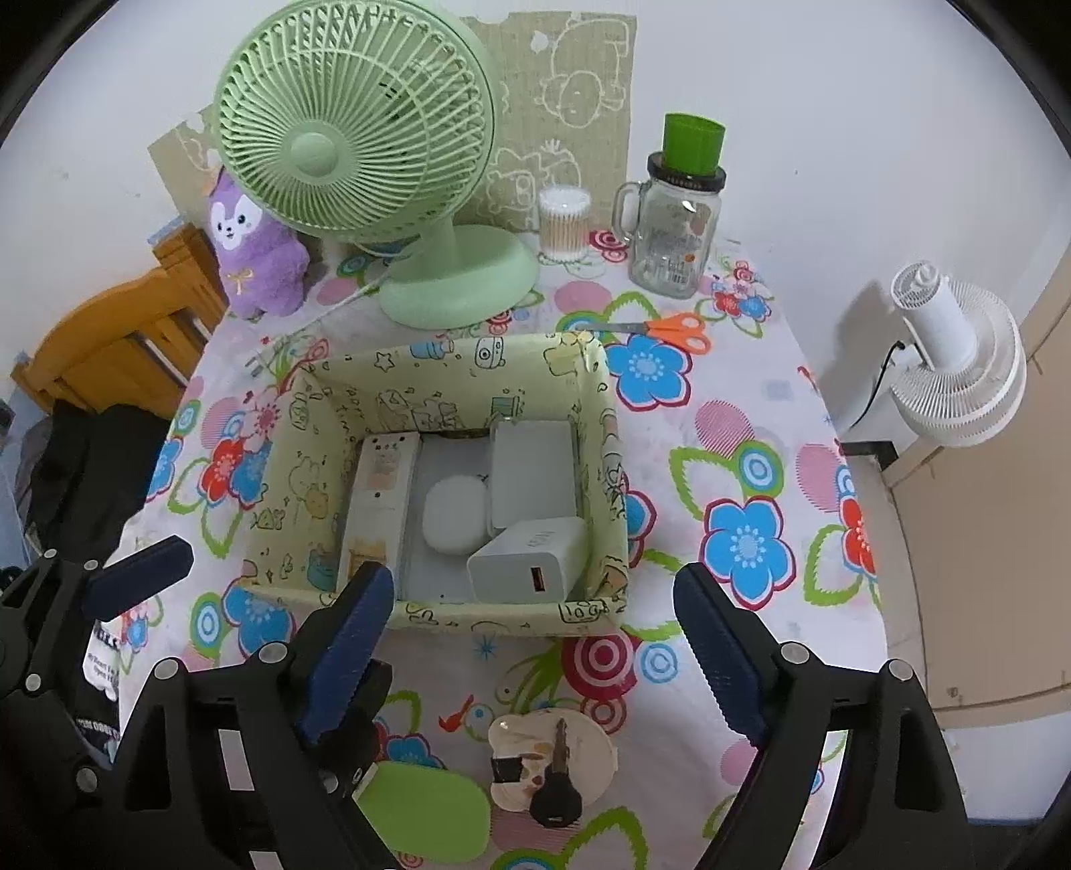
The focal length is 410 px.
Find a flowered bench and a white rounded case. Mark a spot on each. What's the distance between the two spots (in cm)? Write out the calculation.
Flowered bench: pixel (770, 429), depth ≈ 31.4 cm
White rounded case: pixel (457, 512), depth ≈ 26.7 cm
Gap across the image ≈ 26.2 cm
Depth gap = 31.4 − 26.7 = 4.7 cm
Total distance = √(gap across the image² + depth gap²) = √(26.2² + 4.7²) = 26.6 cm
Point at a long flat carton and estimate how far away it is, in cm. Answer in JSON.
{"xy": [379, 502], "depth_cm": 26.9}
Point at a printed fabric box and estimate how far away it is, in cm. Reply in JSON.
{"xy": [590, 613], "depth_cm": 16.2}
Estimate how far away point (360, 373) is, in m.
0.247
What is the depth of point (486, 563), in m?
0.189
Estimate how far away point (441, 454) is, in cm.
31.0
